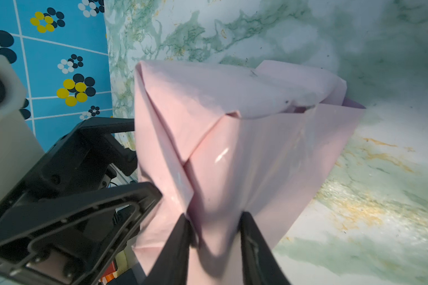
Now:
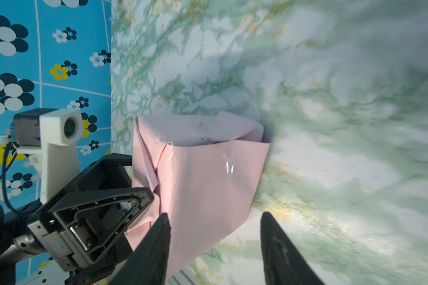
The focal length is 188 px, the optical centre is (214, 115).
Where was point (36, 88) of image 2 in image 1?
[17, 42]
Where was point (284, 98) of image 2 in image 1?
[398, 29]
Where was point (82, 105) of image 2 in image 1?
[75, 65]
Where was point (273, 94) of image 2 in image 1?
[373, 24]
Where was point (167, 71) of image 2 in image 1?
[177, 11]
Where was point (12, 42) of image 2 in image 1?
out of view
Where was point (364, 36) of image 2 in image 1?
out of view
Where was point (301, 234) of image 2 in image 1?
[401, 247]
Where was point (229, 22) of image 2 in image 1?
out of view
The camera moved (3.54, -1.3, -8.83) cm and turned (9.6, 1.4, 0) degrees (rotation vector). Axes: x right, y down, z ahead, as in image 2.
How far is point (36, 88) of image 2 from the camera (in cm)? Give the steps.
Match in image 1: (17, 42)
Lens distortion: small
With the camera's turn undone = (17, 42) rotated by (-9.6, -1.4, 0) degrees = (17, 75)
Parallax in x = 17 − 36 = -19 px
Pixels from centre = 17 − 214 = -197 px
Depth = (focal length × move right − pixels from centre × move ahead) / parallax = (188 × 3.54 − (-197) × (-8.83)) / (-19) = (665.52 − 1739.51) / (-19) = -1073.99 / (-19) = 56.5 cm
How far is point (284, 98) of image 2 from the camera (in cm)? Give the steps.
Match in image 1: (398, 29)
Lens distortion: small, but non-square pixels can throw off triangulation
Depth by eye ≈ 22.0 cm
